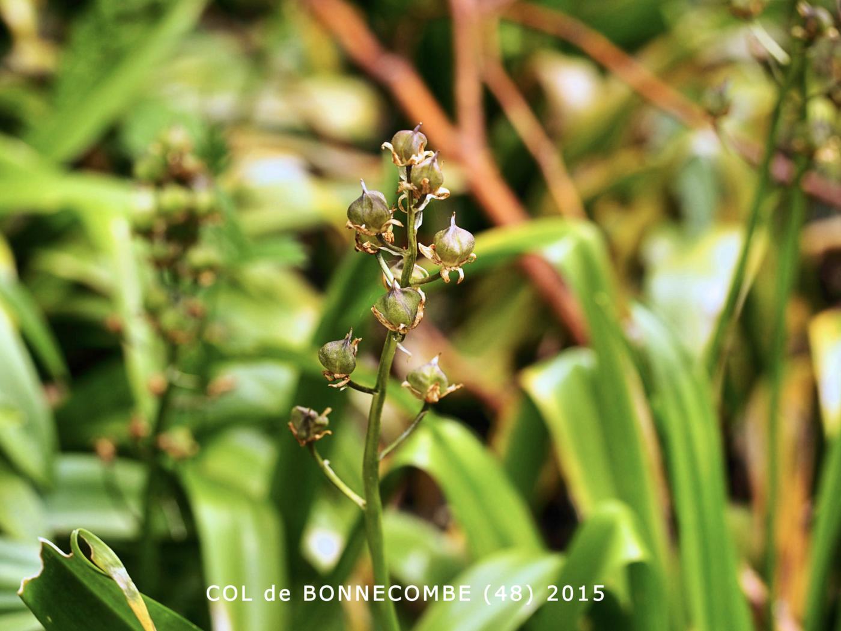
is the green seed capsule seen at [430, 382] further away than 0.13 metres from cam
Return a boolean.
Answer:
True
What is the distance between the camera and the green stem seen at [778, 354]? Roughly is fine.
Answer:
About 0.32 metres
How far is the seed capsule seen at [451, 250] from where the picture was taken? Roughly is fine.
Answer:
About 0.22 metres
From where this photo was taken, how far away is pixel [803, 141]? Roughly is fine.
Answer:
About 0.30 metres
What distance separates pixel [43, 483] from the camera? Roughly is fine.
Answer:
About 0.35 metres
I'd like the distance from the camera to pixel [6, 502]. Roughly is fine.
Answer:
About 0.34 metres
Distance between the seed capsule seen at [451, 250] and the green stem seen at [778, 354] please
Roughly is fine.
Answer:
About 0.15 metres
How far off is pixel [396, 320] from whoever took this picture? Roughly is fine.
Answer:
About 0.21 metres
